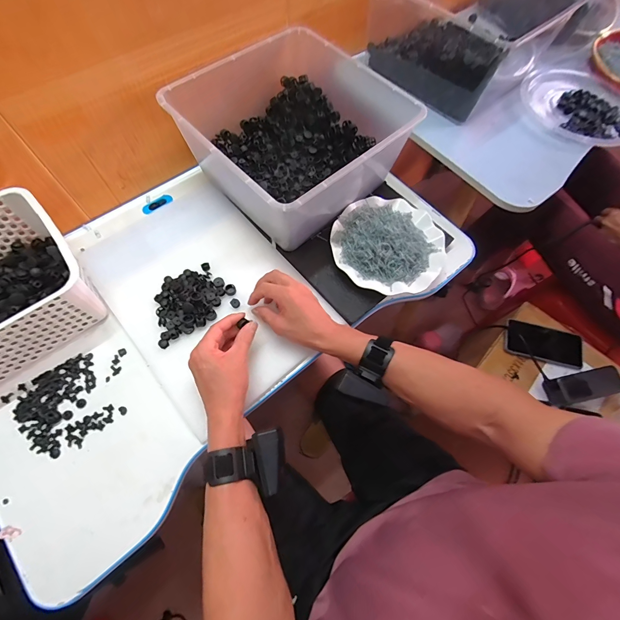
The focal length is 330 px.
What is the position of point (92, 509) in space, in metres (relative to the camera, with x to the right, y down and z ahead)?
(-0.273, 0.250, 0.413)

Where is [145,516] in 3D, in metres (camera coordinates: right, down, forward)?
(-0.203, 0.256, 0.407)

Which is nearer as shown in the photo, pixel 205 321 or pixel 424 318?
pixel 205 321

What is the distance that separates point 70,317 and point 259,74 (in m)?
0.511

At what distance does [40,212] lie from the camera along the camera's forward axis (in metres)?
0.457

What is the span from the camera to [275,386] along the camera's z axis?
1.576 feet

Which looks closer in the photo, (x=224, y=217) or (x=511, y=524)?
(x=511, y=524)

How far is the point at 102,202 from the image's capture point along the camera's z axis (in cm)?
58.4

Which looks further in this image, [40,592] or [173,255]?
[173,255]

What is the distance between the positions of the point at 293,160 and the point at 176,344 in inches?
15.69

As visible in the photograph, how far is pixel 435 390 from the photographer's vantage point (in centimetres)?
40.1

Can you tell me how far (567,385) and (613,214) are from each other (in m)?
0.384

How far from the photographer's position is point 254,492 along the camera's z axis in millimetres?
375

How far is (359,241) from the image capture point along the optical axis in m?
0.521

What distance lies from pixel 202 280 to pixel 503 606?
496mm

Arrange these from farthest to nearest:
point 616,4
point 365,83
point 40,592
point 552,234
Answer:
point 616,4 → point 552,234 → point 365,83 → point 40,592

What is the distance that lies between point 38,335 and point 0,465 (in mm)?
171

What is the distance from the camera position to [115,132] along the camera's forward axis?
0.520 meters

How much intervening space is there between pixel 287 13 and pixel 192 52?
18.9 cm

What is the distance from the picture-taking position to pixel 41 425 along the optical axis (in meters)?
0.447

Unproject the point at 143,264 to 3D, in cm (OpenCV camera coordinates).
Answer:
(-27.0, -7.4, 53.8)

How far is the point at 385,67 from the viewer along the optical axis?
2.186ft

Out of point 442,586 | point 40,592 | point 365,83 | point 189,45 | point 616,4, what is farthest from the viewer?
point 616,4
